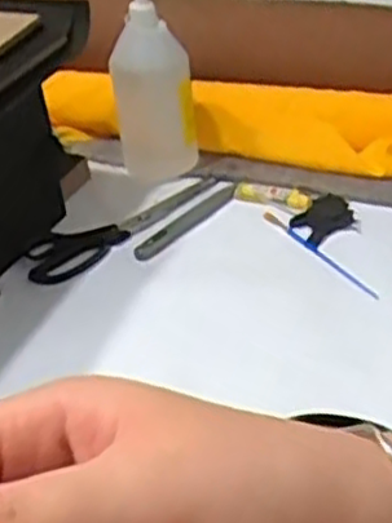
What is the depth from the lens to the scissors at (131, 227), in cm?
83.1
